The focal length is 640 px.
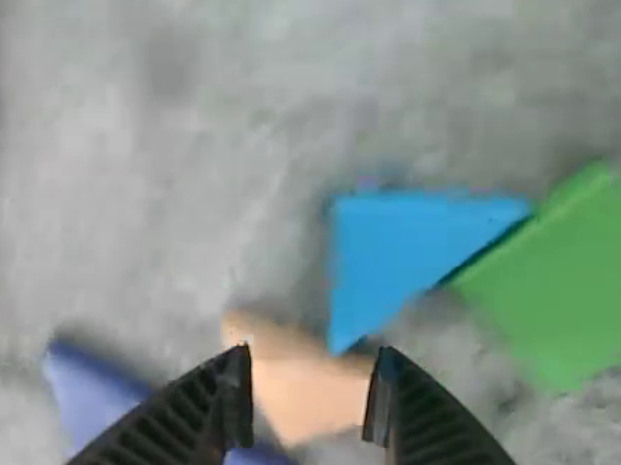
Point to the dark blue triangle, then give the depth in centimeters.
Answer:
(97, 396), 13.2 centimeters

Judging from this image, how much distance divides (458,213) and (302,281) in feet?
0.11

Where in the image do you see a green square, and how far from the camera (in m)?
(579, 274), 0.122 m

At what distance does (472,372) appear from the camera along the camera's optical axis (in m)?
0.14

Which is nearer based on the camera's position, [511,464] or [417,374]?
[511,464]

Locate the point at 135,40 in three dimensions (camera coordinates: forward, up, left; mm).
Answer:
(114, 34, 31)

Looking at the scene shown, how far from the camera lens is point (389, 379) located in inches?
4.45

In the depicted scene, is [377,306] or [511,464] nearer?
[511,464]

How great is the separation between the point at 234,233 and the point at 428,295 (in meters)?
0.04

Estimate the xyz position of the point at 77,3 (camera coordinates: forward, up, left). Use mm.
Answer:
(111, 39, 40)

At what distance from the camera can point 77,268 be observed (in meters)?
0.13

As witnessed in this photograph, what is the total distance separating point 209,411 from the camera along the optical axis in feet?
0.34

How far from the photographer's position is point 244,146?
0.397 feet

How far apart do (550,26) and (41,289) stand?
109 mm

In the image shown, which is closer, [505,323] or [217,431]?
[217,431]

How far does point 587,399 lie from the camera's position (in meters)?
0.14

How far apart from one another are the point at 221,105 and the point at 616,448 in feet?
0.37

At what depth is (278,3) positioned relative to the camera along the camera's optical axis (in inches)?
4.41

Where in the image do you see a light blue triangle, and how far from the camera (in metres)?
[401, 260], 0.119 metres

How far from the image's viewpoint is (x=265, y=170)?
12.3cm
